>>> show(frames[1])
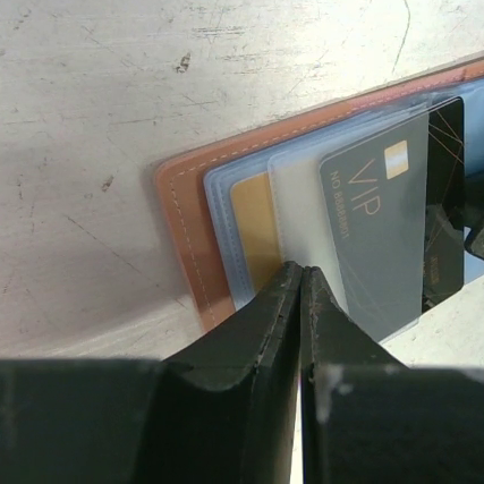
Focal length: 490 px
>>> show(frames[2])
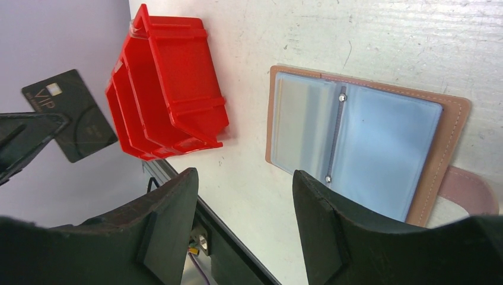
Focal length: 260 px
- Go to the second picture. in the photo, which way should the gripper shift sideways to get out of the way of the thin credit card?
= right
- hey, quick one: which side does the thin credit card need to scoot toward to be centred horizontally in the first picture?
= left
